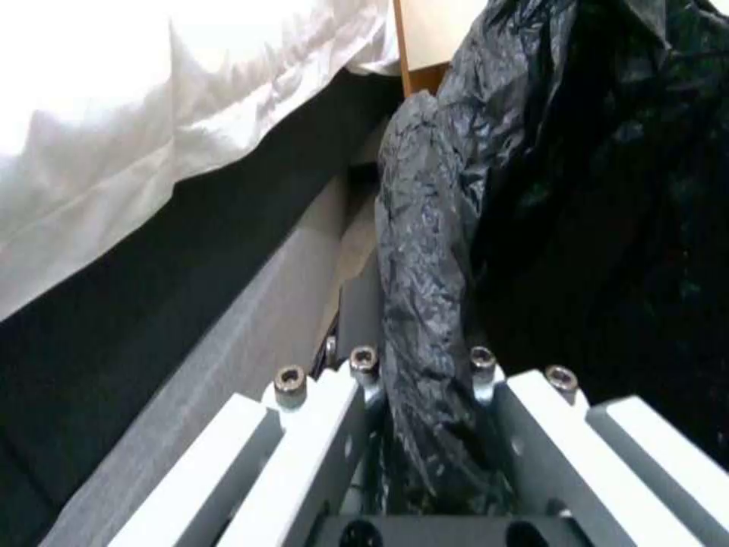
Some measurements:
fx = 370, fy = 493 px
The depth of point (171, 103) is 10.8 in.
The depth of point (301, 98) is 18.8 in.
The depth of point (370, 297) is 5.0 in.
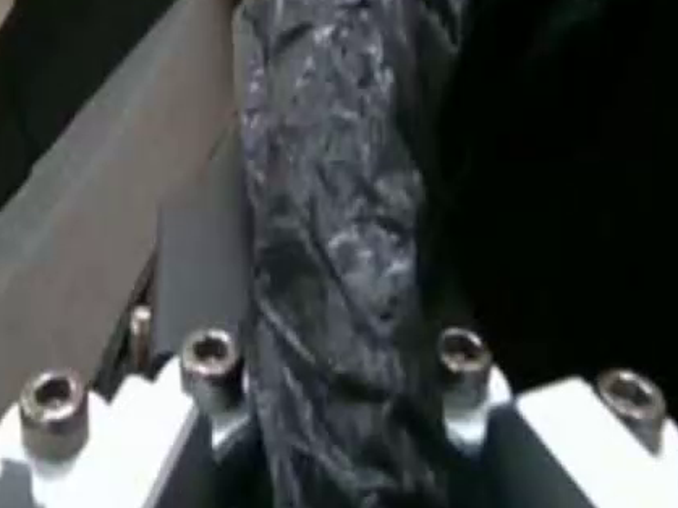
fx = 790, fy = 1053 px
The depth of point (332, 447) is 3.8 in.
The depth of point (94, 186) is 23.2 in.
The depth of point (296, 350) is 4.0 in.
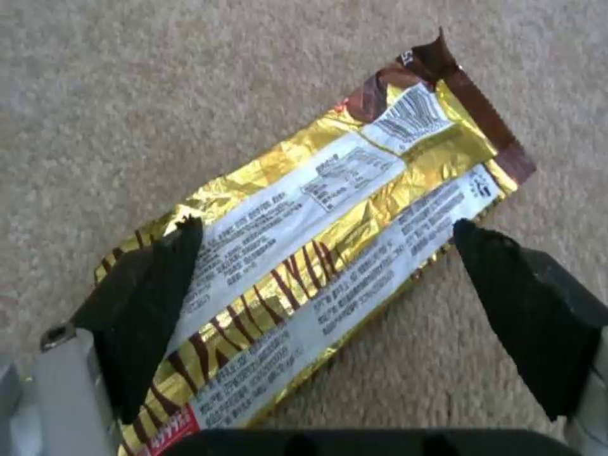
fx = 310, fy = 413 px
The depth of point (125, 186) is 5.0 in.
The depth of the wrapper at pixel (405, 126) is 5.7 in.
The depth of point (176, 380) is 3.8 in.
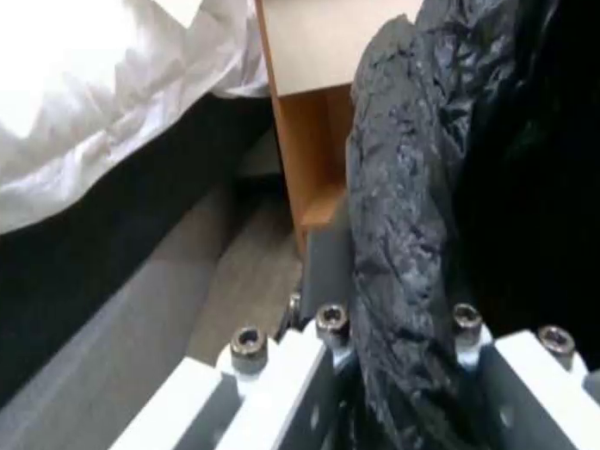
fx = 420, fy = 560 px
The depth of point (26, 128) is 15.0 in.
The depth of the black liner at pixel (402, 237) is 3.7 in.
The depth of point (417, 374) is 3.3 in.
